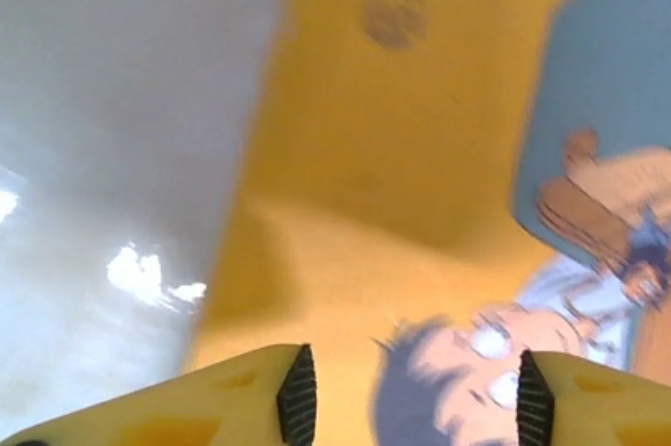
From the end effector fingertips to the cover at (392, 141) it is four centimetres.
